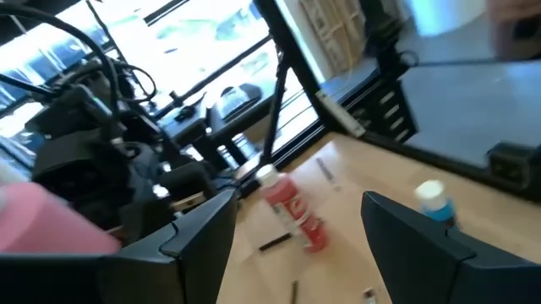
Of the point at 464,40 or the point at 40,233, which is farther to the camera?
the point at 464,40

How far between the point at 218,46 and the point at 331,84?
1.439 meters

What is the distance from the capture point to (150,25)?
9.889 ft

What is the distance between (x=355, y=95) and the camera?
75.8 centimetres

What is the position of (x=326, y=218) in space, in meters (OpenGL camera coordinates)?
(0.096, -0.114, -0.490)

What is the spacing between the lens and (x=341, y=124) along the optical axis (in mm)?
692

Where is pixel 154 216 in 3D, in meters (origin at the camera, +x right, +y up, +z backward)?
(-0.097, -0.051, -0.223)

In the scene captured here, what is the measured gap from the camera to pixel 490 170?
35.7cm

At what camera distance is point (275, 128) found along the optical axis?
0.677 metres

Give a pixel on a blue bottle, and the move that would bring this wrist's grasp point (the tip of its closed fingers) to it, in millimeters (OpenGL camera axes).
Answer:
(433, 201), offset (162, -31, -182)

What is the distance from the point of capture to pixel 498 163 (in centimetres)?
34.2

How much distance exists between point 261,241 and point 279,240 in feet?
0.153

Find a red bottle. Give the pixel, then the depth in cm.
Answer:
(291,207), 39.9 cm

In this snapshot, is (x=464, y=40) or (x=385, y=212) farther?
(x=464, y=40)

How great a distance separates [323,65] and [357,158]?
3.070 m

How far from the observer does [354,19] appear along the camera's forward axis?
3245 mm

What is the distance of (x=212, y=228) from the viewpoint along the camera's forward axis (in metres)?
0.078

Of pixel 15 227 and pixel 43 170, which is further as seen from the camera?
pixel 43 170

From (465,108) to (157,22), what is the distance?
10.028 ft
